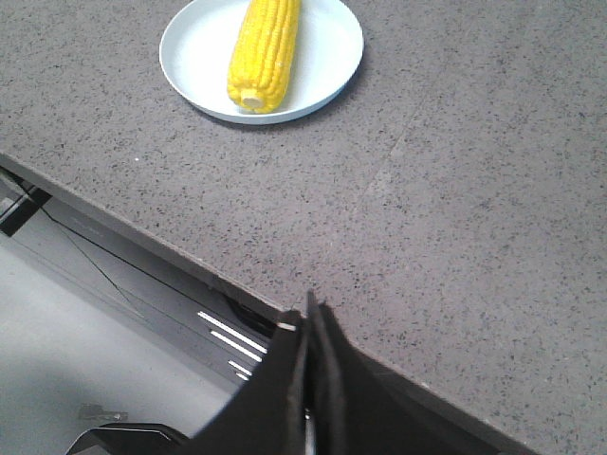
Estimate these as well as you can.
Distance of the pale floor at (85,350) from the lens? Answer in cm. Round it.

109

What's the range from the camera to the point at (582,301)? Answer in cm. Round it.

31

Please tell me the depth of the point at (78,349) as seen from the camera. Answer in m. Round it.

1.09

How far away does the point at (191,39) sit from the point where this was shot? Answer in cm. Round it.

45

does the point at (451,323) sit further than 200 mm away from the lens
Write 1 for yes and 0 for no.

1

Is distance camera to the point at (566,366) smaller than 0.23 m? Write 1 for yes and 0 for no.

0

